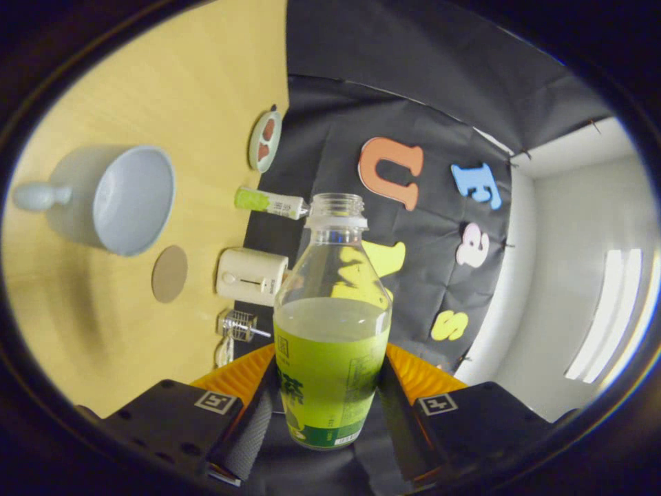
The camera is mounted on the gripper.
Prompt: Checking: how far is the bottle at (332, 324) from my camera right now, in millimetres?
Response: Approx. 85 millimetres.

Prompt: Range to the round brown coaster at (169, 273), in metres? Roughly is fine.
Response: Approx. 0.29 metres.

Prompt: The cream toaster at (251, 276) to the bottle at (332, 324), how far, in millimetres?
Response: Approx. 461 millimetres.

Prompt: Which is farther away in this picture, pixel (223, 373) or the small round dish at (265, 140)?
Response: The small round dish at (265, 140).

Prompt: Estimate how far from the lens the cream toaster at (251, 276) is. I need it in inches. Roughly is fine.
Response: Approx. 20 inches.

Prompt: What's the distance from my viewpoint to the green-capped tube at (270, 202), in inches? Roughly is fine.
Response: Approx. 21 inches.

